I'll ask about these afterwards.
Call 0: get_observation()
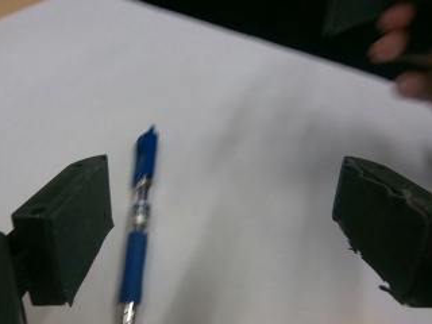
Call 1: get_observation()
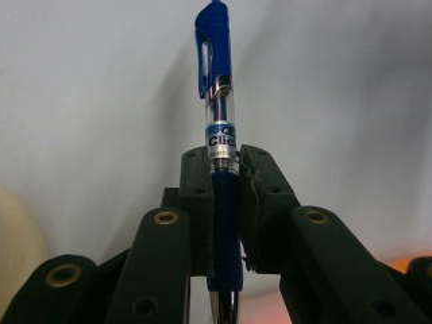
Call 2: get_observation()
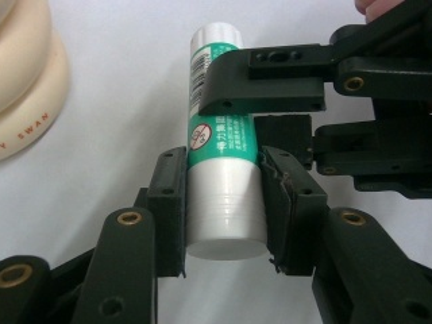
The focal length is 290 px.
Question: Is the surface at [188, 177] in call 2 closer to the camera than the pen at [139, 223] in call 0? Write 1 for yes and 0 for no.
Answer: 1

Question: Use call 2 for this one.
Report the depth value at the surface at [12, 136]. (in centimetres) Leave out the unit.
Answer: 12.8

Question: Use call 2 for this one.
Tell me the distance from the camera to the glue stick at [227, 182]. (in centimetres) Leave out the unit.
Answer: 7.9

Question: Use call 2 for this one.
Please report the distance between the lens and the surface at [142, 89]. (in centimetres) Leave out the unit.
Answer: 17.9

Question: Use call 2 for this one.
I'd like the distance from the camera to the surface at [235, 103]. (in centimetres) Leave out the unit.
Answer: 8.7

